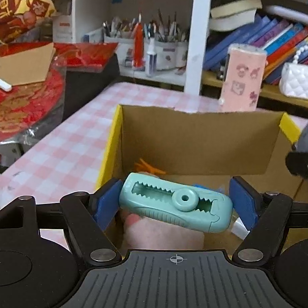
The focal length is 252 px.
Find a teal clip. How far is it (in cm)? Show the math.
Pixel: (177, 201)
Opposite edges: (171, 223), (180, 183)
Apparent span = sqrt((180 - 171)^2 + (223 - 183)^2) = 41 px
Actual span: about 2.2 cm
Distance = focal length * actual span / apparent span = 252 * 2.2 / 41 = 13.5 cm
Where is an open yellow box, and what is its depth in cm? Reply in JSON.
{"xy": [109, 151], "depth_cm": 23.2}
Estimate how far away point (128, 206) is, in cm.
12.8
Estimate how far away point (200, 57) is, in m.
0.607
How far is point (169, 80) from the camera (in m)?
0.731
